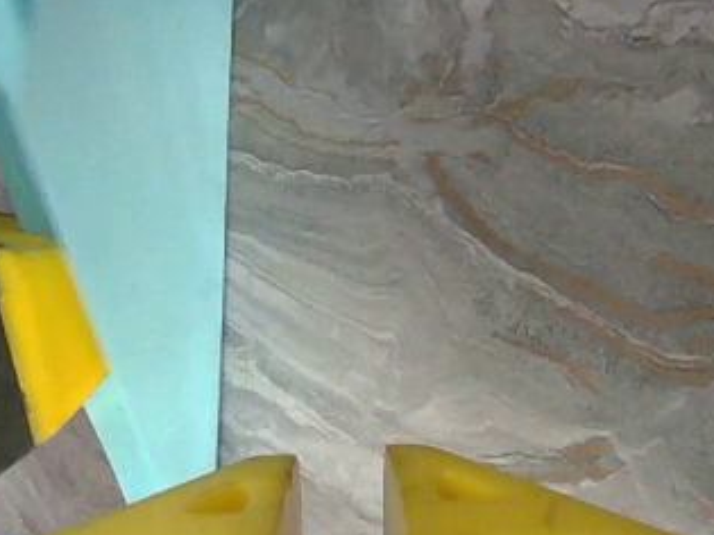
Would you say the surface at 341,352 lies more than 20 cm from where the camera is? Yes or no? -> No
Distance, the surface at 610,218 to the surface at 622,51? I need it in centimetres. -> ~2.3 cm
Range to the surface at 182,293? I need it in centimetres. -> Roughly 18.0 cm from the viewpoint.
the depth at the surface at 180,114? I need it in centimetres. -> Close to 17.2 cm.
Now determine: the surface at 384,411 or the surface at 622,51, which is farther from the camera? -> The more distant is the surface at 384,411.
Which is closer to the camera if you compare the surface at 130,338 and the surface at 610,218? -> The surface at 610,218.
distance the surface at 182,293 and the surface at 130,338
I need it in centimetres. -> ~1.5 cm
